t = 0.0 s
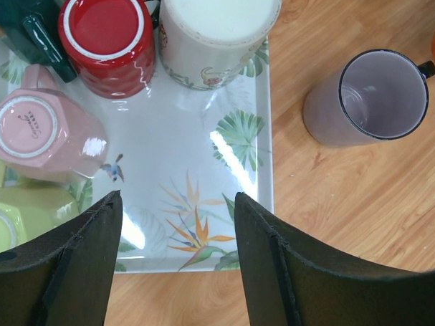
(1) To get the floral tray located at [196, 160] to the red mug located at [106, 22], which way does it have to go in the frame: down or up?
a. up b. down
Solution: a
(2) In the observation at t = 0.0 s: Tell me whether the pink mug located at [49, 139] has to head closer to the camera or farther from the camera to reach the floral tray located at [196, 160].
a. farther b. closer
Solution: a
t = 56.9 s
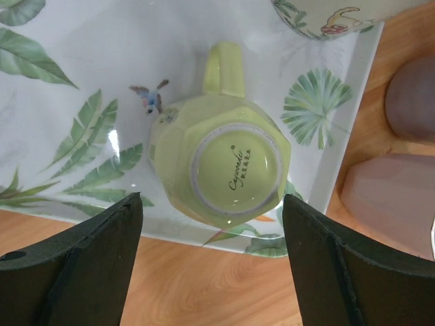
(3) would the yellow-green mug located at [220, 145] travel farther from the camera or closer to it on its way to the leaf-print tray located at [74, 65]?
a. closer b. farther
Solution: b
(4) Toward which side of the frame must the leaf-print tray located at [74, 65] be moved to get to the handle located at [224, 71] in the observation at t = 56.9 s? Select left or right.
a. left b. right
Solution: b
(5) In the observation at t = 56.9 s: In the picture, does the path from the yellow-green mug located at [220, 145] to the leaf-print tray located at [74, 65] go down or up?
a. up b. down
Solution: a
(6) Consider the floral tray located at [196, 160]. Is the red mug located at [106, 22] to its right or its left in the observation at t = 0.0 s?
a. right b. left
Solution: b
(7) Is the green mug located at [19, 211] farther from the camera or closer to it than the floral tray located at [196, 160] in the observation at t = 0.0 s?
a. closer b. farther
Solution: a
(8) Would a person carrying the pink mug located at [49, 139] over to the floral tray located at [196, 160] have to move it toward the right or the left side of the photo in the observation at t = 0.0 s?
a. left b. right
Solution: b
